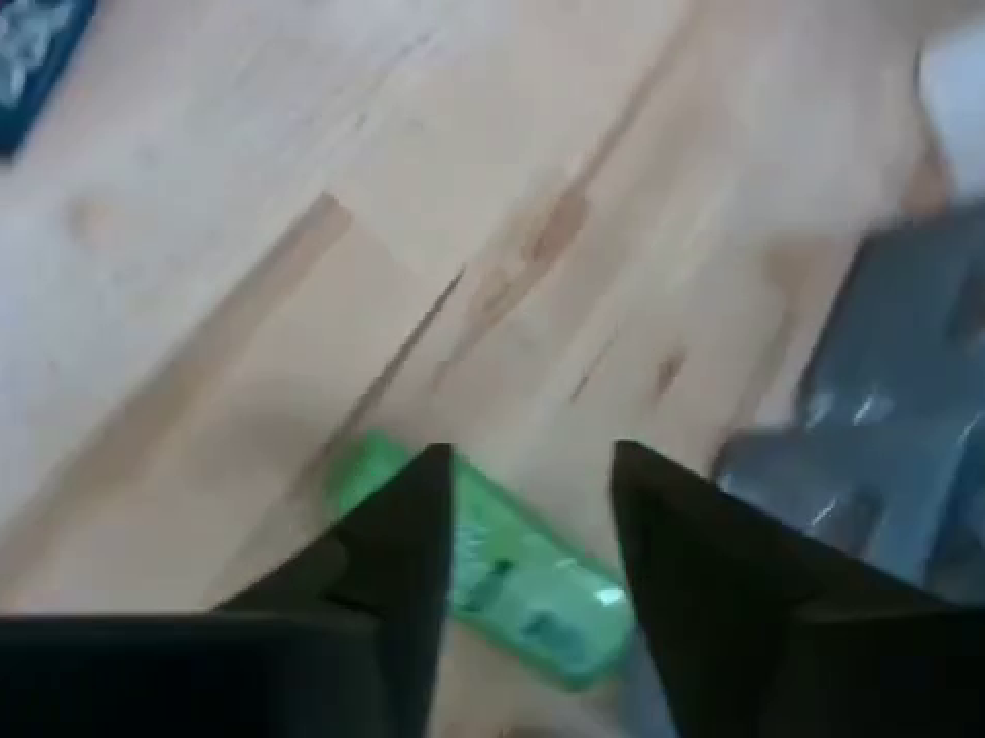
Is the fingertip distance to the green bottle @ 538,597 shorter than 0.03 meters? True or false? false
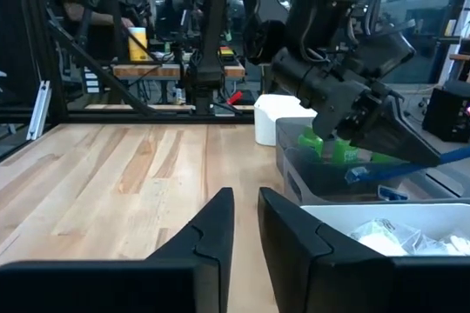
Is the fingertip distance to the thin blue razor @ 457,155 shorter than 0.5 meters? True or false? true
